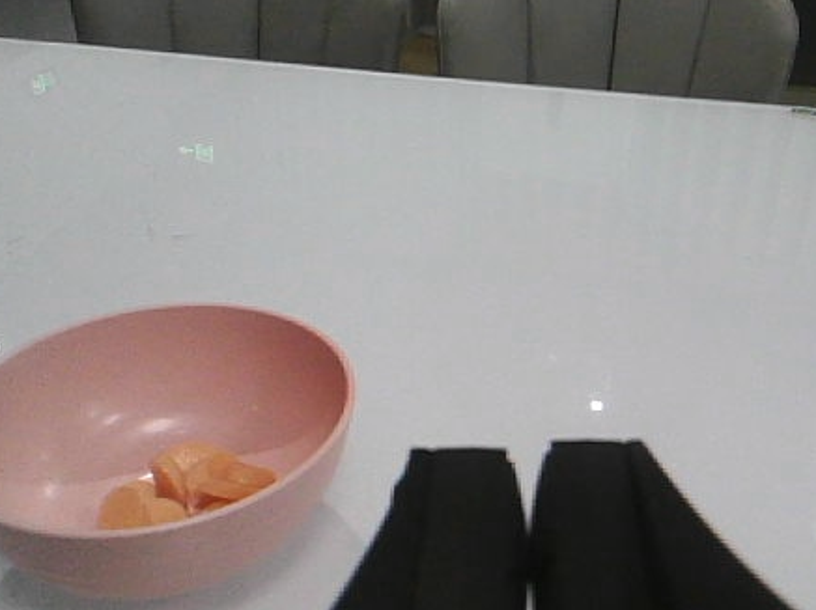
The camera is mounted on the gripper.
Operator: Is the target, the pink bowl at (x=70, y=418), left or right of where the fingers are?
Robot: It's left for the pink bowl.
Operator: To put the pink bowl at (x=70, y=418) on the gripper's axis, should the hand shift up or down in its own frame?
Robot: It's down in the gripper's frame.
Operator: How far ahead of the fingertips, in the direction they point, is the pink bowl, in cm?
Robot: That'd be 20.6 cm.
